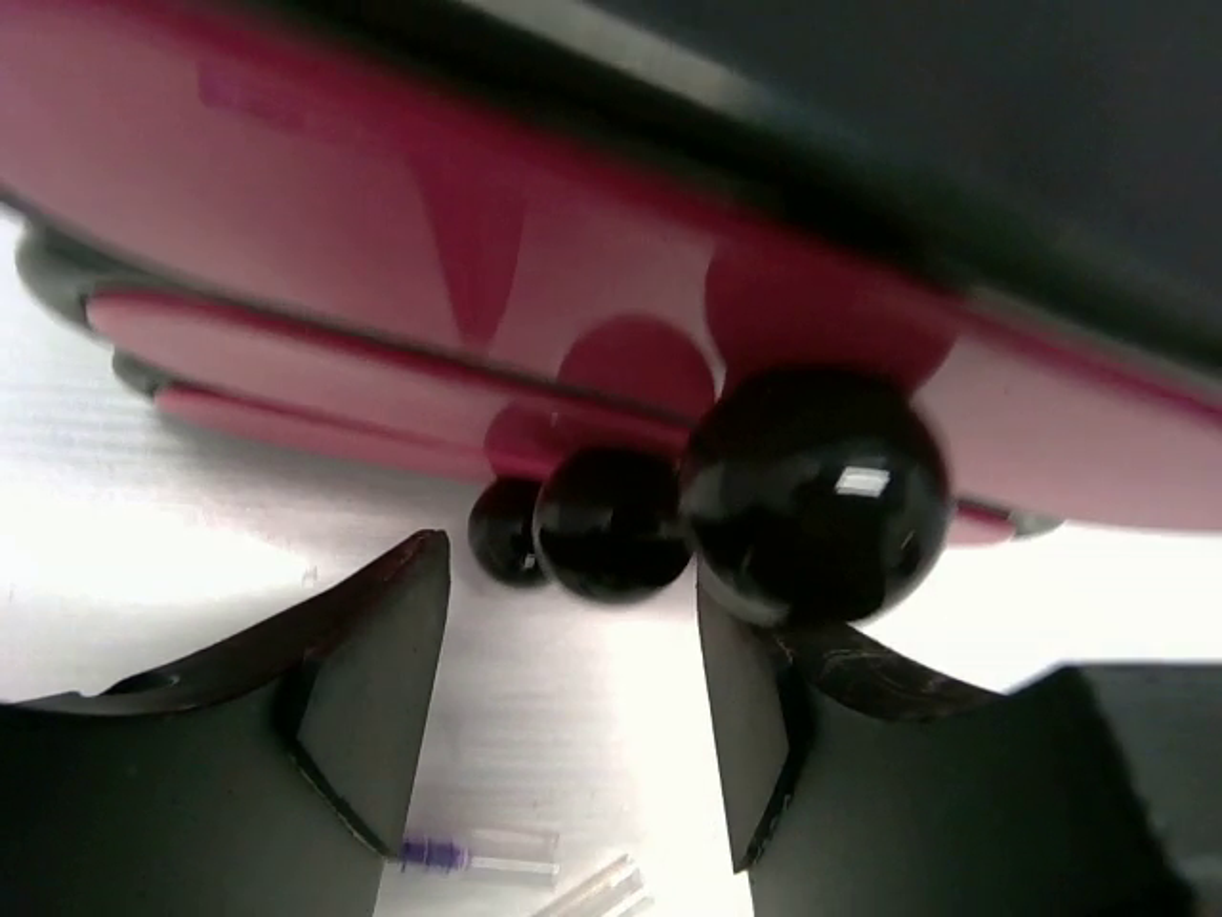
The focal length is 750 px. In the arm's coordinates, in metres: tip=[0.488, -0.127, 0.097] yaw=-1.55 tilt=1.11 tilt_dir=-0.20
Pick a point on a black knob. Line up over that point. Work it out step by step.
Black knob: pixel (816, 505)
Spot straight below the gripper: (569, 550)
Error right in the picture: about -0.004 m
Error up in the picture: about -0.001 m
Picture right, in the arm's axes = (cos(yaw), sin(yaw)) = (cos(-1.55), sin(-1.55)) = (0.021, -1.000)
Picture up, in the arm's axes = (-sin(yaw), cos(yaw)) = (1.000, 0.021)
Move = error right * picture right + error up * picture up = -0.004 * (0.021, -1.000) + (-0.001) * (1.000, 0.021) = (-0.001, 0.004) m
New position = tip + move = (0.488, -0.127) + (-0.001, 0.004) = (0.487, -0.123) m
Length of the move = sqrt((-0.001)^2 + 0.004^2) = 0.004 m
Lined up to begin with (within 0.02 m)? 0.004 < 0.02, so yes
